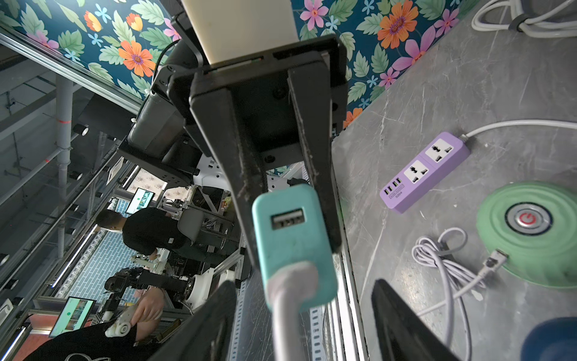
distance camera the point at 515,260 -> 0.182 meters
Depth of the point at 233,259 minus depth of the point at 526,171? -> 0.612 meters
By what amount is the point at 436,180 deeper than the point at 323,76? -> 0.255 meters
Depth reading at the point at 379,17? -> 0.524 meters
